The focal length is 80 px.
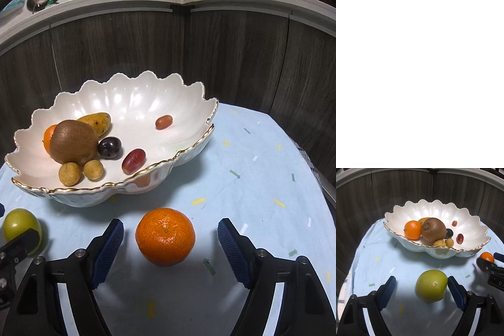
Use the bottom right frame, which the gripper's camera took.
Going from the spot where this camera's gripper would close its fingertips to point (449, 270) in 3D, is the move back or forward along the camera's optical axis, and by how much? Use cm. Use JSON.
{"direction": "forward", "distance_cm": 2.0}

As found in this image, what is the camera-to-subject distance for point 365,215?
1.005ft

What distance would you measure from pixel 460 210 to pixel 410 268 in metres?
0.273

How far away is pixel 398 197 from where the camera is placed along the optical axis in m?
0.375

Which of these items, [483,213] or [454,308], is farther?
[483,213]

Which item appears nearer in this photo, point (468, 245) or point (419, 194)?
point (468, 245)

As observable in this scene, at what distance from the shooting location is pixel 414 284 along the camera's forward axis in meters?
0.128

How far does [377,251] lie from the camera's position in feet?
0.574

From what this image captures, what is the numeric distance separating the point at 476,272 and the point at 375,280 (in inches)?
8.33

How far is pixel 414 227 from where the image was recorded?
168 millimetres

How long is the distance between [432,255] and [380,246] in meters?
0.136

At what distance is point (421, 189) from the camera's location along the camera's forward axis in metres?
0.429

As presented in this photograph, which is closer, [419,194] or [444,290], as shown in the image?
[444,290]

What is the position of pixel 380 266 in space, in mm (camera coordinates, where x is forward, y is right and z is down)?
(149, -82, 29)

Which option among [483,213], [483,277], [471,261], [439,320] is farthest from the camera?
[483,213]

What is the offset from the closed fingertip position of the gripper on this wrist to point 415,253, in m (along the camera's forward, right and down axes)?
(0.048, -0.012, -0.039)

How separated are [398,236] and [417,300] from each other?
0.102 metres

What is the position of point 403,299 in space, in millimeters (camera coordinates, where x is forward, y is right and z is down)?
(110, -27, 76)

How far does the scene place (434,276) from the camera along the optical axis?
9.6 centimetres

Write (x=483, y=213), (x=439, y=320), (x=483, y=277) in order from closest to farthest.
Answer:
1. (x=439, y=320)
2. (x=483, y=277)
3. (x=483, y=213)

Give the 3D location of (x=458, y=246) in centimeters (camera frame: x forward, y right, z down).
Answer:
(18.3, 9.7, -1.5)

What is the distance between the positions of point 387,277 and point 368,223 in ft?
1.197

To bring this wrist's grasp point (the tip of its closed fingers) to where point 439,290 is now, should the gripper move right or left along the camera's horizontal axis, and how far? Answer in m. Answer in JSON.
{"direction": "right", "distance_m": 0.021}

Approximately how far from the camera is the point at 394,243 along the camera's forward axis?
0.195 metres

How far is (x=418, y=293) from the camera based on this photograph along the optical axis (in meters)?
0.097

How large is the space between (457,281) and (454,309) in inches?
2.12

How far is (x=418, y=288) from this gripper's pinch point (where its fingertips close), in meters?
0.033
